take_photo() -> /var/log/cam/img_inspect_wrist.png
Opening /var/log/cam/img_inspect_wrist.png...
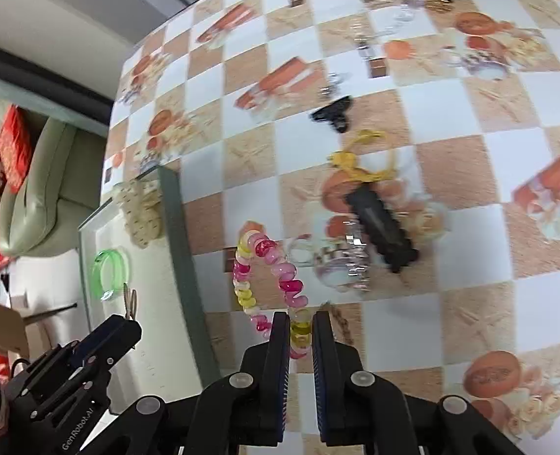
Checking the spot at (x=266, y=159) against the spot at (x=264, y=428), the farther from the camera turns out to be the spot at (x=266, y=159).
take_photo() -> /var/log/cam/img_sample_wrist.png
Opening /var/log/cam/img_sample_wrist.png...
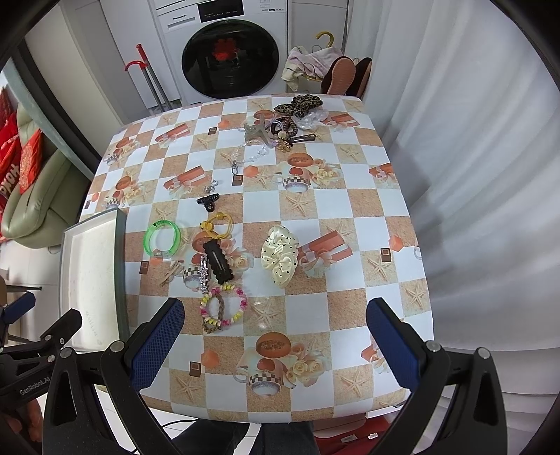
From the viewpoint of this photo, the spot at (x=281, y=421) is 24 cm away.
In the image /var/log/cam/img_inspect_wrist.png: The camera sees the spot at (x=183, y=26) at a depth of 43 cm.
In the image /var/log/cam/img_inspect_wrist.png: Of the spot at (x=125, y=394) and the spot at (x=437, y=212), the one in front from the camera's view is the spot at (x=437, y=212).
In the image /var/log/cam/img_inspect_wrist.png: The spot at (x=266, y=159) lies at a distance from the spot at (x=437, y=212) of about 17 cm.
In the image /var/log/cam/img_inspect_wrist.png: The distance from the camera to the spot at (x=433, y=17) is 24 cm.
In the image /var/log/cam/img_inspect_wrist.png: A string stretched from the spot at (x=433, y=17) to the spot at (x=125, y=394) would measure 63 cm.
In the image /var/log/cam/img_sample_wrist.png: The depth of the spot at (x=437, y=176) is 48 cm.
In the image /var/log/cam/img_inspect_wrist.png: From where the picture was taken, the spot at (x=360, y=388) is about 7 cm away.
